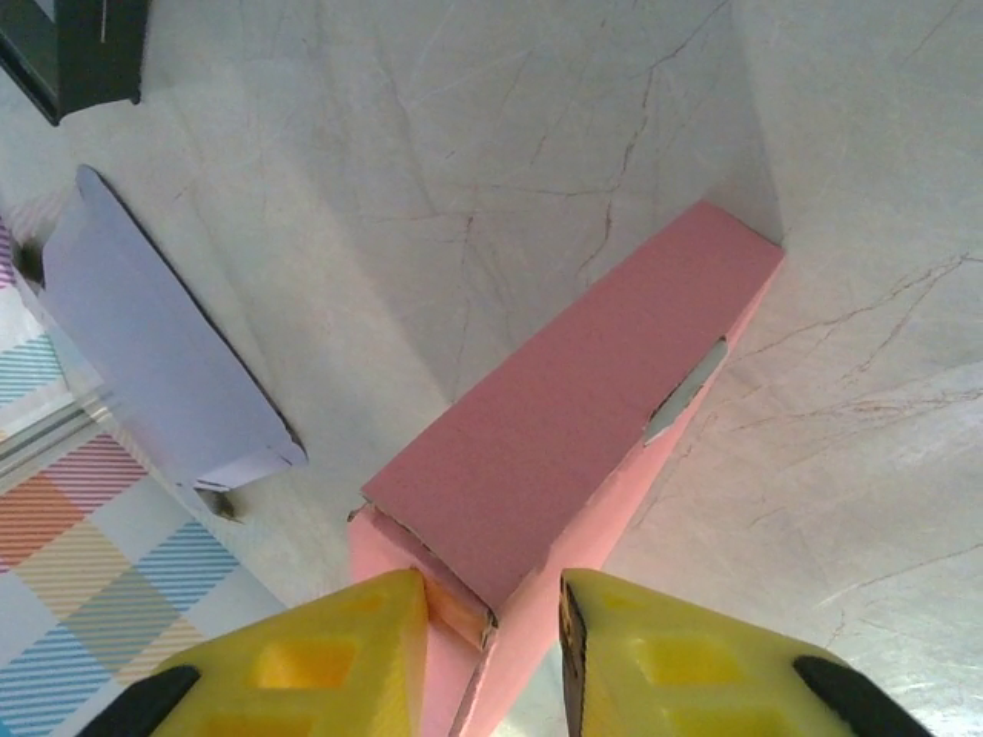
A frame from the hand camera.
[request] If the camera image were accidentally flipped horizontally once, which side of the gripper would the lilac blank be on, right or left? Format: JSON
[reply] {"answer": "right"}
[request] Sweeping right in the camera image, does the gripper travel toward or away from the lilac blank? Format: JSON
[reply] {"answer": "away from"}
